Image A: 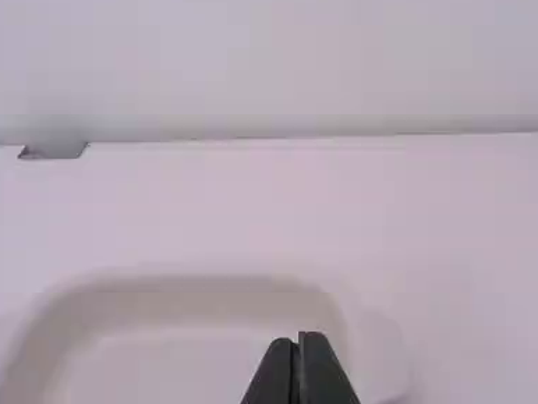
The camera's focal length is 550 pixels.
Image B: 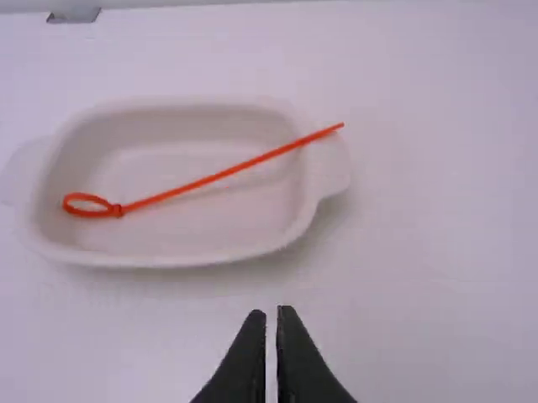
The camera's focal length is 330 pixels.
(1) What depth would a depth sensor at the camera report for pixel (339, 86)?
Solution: 337 millimeters.
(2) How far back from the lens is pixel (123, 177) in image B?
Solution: 270 millimeters, roughly.
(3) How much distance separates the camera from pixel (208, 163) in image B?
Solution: Approximately 277 millimeters.
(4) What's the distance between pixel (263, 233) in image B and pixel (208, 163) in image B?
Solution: Around 83 millimeters.
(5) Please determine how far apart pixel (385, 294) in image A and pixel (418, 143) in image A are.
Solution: Around 229 millimeters.
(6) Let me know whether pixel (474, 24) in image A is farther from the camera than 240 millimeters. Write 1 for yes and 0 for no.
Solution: 1
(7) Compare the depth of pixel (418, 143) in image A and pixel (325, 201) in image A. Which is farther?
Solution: It's pixel (418, 143) in image A.
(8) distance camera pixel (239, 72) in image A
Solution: It's 565 millimeters away.
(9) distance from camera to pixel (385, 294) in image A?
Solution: Depth: 379 millimeters.
